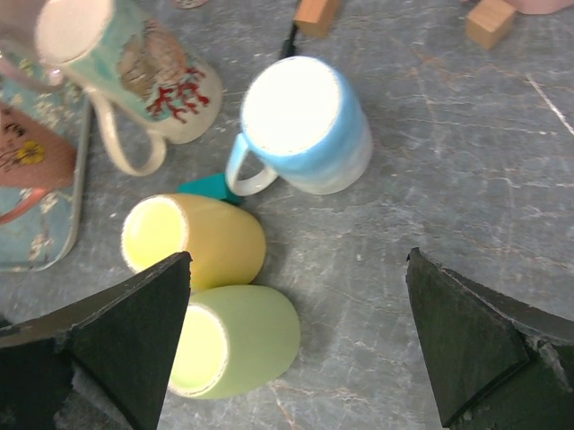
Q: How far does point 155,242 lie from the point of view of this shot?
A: about 0.269m
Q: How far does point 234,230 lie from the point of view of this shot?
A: about 0.307m
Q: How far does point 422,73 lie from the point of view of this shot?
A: about 0.328m
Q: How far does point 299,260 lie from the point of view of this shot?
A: about 0.337m
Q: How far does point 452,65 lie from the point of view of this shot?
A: about 0.320m
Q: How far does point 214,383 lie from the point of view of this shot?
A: about 0.236m
